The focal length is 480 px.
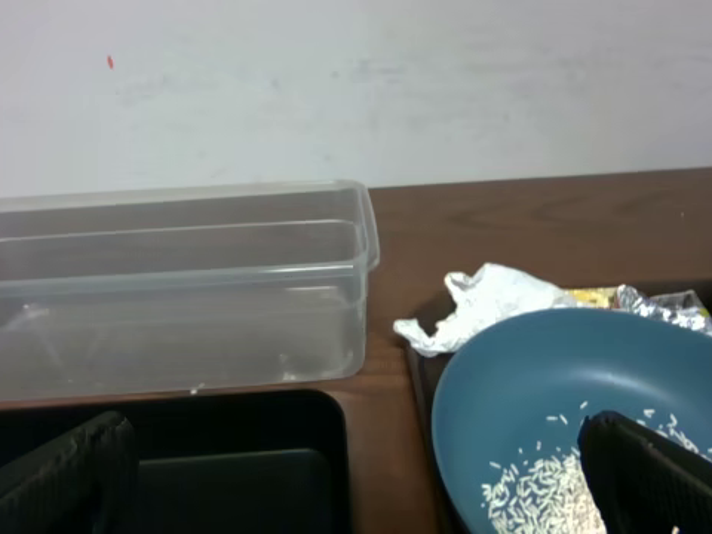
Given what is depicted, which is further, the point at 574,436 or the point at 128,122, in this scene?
the point at 128,122

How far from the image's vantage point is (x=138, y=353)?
31.4cm

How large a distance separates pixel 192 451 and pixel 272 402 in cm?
5.9

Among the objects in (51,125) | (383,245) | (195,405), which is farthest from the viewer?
(51,125)

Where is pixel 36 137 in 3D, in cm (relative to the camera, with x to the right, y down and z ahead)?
(-37.7, -15.3, 56.5)

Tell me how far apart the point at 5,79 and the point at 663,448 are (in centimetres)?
67.4

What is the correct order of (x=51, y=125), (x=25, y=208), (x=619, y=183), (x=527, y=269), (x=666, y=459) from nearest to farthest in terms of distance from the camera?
(x=666, y=459) < (x=25, y=208) < (x=527, y=269) < (x=51, y=125) < (x=619, y=183)

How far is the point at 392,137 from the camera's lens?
59.4cm

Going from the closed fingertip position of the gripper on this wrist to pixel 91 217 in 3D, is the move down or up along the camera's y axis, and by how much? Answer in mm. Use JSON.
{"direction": "up", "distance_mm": 75}

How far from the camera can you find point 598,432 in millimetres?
88

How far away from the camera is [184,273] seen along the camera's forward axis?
0.278 metres

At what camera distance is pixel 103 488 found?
8.7 cm

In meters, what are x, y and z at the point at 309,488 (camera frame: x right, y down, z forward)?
(-0.026, 0.121, 0.262)

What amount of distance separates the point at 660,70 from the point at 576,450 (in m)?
0.516

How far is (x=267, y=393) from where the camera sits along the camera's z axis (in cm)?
26.7

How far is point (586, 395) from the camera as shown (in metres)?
0.302

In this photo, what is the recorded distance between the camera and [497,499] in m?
0.248

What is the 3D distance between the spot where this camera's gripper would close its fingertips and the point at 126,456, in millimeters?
45

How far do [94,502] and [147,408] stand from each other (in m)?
0.196

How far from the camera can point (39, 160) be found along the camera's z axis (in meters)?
0.579

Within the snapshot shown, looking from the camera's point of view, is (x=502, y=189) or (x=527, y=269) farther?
(x=502, y=189)

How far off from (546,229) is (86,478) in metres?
0.503

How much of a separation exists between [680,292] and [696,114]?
335mm

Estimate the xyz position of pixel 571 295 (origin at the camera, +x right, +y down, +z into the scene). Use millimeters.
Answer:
(163, 22, 362)

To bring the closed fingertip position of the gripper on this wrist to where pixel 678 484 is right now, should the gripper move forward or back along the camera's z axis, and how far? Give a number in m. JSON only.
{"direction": "back", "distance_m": 0.029}

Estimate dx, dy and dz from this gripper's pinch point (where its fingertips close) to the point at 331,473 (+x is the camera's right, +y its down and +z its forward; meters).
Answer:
(-0.013, 0.082, 0.173)

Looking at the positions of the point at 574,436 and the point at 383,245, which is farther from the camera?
the point at 383,245
